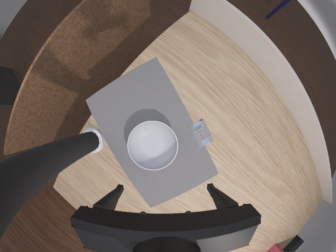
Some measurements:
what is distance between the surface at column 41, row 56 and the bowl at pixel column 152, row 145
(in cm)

~52.7 centimeters

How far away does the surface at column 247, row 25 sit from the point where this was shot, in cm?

Close to 31.5 centimeters.

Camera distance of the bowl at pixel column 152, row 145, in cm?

Depth: 44.6 centimeters.

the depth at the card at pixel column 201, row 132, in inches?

It's about 17.8 inches away.

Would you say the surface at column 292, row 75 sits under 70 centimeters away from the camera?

yes

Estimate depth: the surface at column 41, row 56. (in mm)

283 millimeters, roughly.

